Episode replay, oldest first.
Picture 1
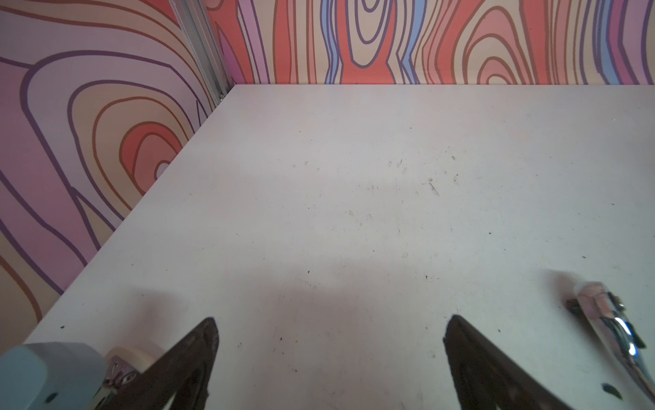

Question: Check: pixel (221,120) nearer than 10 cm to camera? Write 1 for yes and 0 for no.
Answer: 0

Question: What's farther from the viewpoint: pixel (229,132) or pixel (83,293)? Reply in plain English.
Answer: Of pixel (229,132) and pixel (83,293), the one sitting further away is pixel (229,132).

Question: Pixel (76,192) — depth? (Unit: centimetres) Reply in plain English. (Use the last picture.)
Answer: Pixel (76,192) has a depth from the camera of 24.6 cm.

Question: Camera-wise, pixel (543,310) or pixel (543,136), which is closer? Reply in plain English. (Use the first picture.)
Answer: Between pixel (543,310) and pixel (543,136), the one that comes first in depth is pixel (543,310).

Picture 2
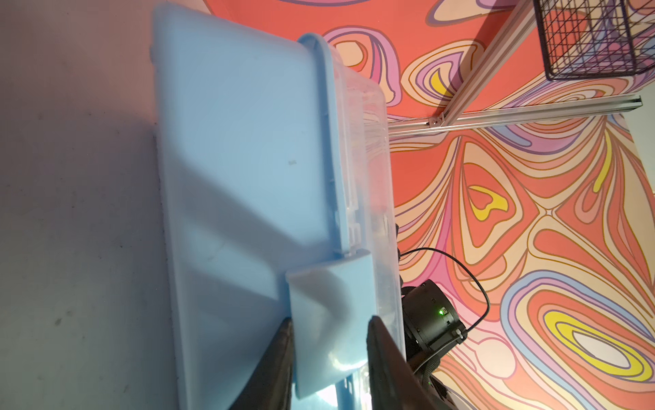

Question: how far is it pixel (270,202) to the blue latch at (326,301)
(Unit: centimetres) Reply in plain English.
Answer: Going straight from pixel (270,202) to the blue latch at (326,301) covers 4.6 cm.

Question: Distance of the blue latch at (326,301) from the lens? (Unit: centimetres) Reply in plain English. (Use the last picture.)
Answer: The estimated depth of the blue latch at (326,301) from the camera is 9.8 cm.

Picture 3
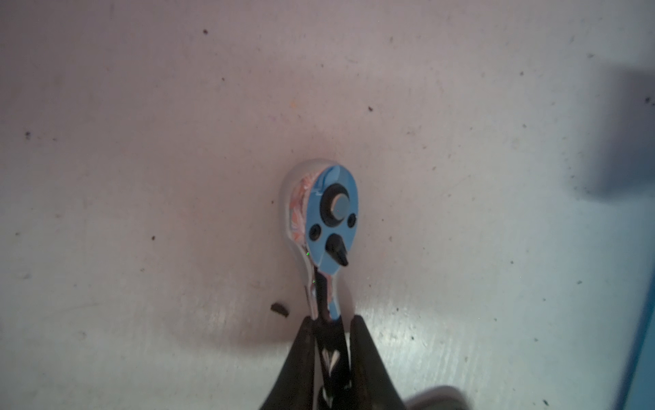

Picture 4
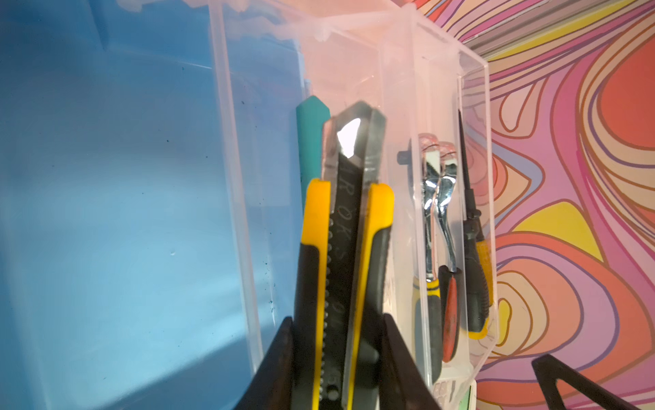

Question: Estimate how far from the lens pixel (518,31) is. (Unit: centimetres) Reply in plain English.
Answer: Pixel (518,31) has a depth from the camera of 41.4 cm.

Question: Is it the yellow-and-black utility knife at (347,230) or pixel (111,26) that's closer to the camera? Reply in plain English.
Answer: Between pixel (111,26) and the yellow-and-black utility knife at (347,230), the nearer to the camera turns out to be the yellow-and-black utility knife at (347,230).

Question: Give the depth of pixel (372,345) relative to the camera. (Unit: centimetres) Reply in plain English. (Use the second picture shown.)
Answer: From where the picture was taken, pixel (372,345) is about 7.8 cm away.

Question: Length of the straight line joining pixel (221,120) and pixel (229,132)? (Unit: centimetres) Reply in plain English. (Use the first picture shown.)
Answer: Measured point to point, pixel (221,120) and pixel (229,132) are 3.8 cm apart.

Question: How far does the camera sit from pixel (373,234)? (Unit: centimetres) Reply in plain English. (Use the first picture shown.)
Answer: Pixel (373,234) appears at a camera distance of 20.2 cm.

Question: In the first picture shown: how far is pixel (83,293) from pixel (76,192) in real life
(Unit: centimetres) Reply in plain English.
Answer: Measured point to point, pixel (76,192) and pixel (83,293) are 11.9 cm apart.

